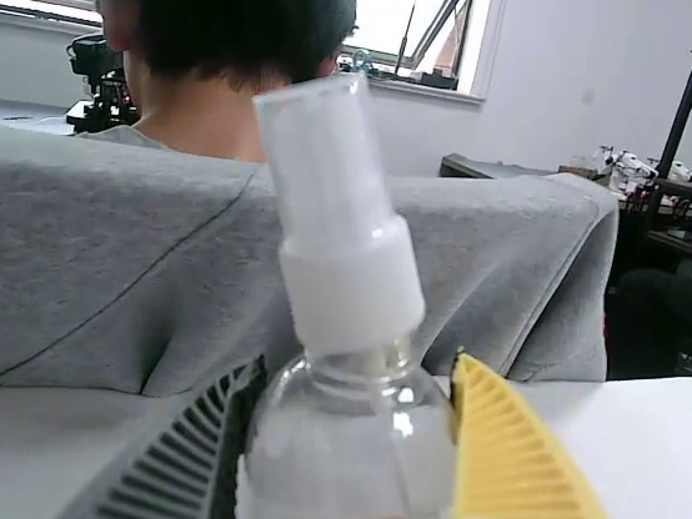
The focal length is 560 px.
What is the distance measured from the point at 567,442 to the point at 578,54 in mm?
2273

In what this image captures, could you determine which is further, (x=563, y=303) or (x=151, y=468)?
(x=563, y=303)

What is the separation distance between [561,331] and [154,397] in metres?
0.295

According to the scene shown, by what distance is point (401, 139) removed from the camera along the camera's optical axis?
89.52 inches

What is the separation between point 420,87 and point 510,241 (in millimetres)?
2030

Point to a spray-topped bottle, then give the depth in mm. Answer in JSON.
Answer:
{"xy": [346, 448], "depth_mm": 123}

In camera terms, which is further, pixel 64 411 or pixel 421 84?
pixel 421 84

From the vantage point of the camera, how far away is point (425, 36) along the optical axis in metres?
2.208

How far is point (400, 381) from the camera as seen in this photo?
5.08 inches

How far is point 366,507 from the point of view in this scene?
0.401 feet

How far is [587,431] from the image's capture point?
1.395ft

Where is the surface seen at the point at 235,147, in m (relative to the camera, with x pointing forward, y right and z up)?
(0.377, -0.074, 0.075)

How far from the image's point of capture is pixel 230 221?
0.760ft

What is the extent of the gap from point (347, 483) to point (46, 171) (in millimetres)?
161

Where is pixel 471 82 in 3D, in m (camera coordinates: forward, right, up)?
(2.267, 0.500, 0.705)

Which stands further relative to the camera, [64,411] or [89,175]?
[64,411]

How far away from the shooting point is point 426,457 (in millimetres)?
126

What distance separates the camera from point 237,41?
369mm
